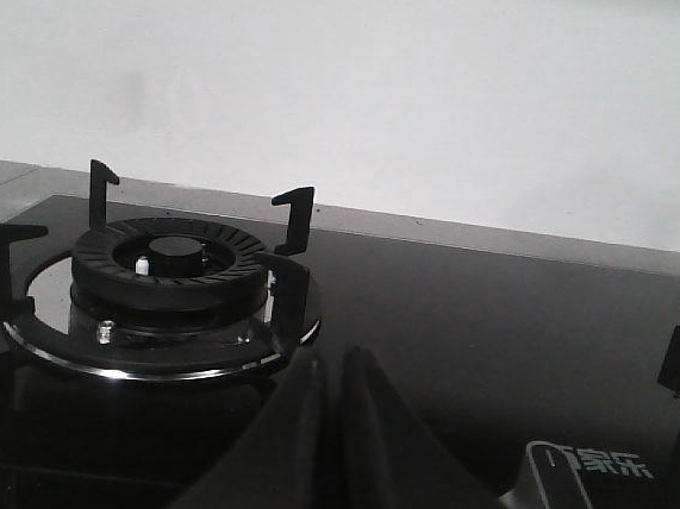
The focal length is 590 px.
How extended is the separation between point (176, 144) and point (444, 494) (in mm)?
558

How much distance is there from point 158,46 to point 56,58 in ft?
0.32

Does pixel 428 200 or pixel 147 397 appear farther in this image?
pixel 428 200

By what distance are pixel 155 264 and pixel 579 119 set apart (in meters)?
0.44

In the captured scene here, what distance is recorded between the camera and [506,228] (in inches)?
24.37

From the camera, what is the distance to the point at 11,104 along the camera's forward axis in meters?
0.56

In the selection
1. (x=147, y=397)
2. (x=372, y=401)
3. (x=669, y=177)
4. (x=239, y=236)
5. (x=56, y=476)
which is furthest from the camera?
(x=669, y=177)

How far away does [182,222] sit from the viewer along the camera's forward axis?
0.39 m

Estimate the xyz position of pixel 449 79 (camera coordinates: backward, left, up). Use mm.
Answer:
(-561, -106, 170)

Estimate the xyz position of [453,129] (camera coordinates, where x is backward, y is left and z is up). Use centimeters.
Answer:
(-57.9, -11.2, 12.5)

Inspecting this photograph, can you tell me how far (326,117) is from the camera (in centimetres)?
57.2

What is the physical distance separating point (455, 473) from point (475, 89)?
539 mm

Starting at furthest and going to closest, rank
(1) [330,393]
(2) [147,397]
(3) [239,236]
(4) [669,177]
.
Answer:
(4) [669,177], (3) [239,236], (1) [330,393], (2) [147,397]

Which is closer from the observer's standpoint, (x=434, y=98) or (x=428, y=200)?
(x=434, y=98)

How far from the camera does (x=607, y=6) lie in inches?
21.35

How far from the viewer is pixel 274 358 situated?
11.79 inches

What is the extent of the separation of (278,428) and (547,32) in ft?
1.84

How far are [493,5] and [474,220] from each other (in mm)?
211

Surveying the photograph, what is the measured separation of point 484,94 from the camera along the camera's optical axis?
56.8 centimetres

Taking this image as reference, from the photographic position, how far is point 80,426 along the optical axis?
247 mm

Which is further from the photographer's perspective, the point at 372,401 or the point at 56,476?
the point at 56,476

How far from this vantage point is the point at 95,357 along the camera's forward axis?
272mm

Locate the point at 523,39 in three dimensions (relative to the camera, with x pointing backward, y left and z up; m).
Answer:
(-0.551, -0.174, 0.204)
